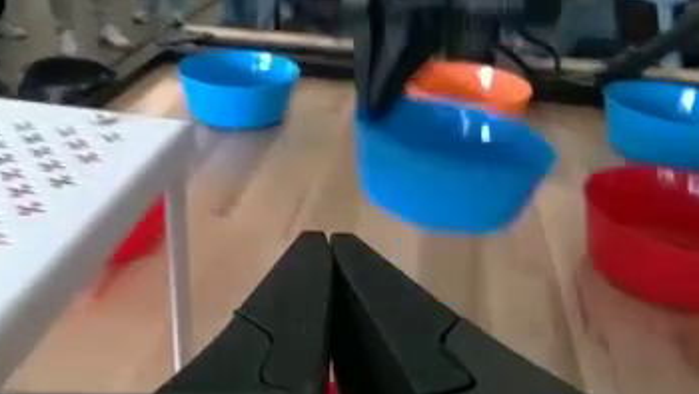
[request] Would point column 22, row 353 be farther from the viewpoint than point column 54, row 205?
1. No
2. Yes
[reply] 1
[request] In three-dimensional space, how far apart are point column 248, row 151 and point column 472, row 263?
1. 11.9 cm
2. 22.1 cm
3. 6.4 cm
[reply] 2
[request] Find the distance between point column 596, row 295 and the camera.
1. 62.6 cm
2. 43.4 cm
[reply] 2
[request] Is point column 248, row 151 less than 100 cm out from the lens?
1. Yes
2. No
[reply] 1
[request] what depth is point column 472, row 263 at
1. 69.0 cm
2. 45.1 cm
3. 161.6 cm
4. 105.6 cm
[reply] 2
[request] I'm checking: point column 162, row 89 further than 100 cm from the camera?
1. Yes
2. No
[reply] 2
